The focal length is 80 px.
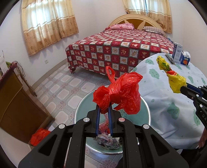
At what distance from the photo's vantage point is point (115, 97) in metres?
0.108

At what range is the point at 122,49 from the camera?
70.7 centimetres

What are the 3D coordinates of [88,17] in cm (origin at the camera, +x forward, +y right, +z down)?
(195.2, -52.3, -229.7)

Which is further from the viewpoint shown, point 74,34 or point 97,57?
point 74,34

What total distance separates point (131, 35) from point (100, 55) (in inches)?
25.37

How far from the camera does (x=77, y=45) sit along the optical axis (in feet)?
3.200

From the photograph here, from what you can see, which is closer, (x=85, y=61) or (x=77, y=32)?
(x=85, y=61)

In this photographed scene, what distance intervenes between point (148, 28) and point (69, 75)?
7.464 feet

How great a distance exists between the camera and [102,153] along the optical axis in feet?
0.428

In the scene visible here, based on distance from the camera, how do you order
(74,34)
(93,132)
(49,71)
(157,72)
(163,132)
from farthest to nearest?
1. (74,34)
2. (49,71)
3. (157,72)
4. (163,132)
5. (93,132)

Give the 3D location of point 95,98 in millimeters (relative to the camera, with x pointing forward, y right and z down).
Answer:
(111, -12, 18)

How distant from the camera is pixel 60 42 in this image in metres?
1.627

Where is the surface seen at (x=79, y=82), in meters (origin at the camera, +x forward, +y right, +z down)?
(1.280, -0.404, -0.039)

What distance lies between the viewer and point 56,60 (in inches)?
67.92

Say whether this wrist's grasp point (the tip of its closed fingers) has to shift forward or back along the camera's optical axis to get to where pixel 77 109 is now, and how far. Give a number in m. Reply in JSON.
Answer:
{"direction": "forward", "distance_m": 0.095}

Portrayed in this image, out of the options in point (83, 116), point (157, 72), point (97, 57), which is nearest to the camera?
point (83, 116)

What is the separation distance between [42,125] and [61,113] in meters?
0.326

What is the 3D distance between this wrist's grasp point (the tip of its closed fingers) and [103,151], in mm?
116

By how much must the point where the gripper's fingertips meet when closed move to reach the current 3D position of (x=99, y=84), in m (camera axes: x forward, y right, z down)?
(1.051, -0.059, -0.043)

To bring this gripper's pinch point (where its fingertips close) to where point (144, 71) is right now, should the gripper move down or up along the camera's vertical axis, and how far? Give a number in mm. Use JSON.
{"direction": "up", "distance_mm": 95}

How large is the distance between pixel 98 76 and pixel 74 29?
168.8cm

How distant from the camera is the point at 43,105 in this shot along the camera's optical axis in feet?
2.986

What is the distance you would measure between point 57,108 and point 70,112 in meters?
0.255

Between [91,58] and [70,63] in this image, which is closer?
[91,58]

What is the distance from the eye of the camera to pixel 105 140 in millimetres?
191

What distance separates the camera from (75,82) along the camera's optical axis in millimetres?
1307

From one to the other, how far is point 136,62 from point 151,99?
1.916ft
